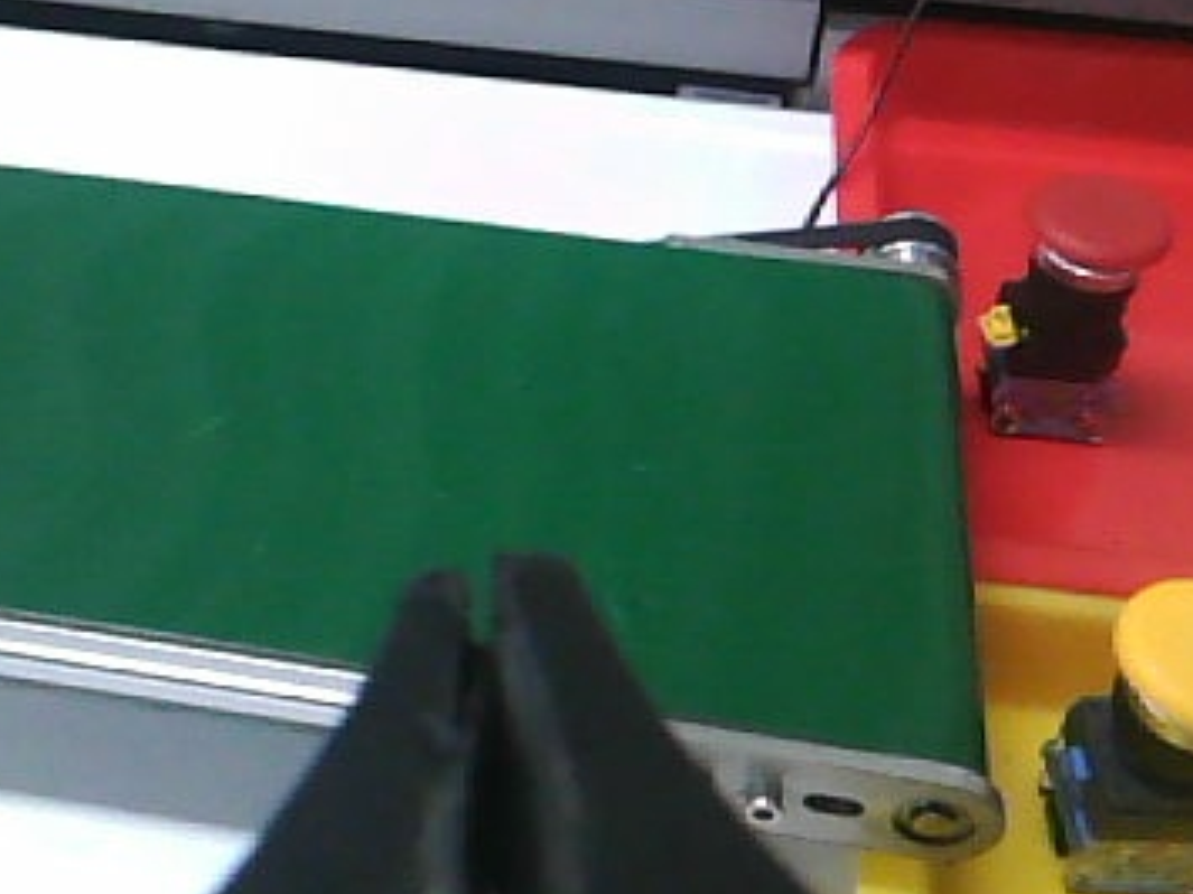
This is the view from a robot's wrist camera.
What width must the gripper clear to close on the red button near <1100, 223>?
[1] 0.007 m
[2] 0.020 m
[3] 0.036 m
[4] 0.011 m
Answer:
3
